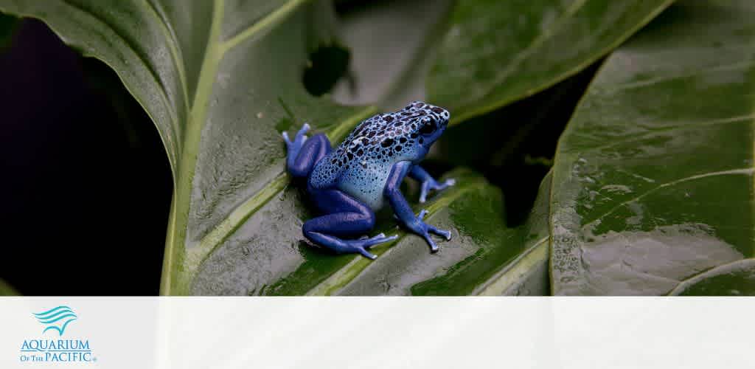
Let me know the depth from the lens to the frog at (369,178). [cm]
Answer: Roughly 20.4 cm.
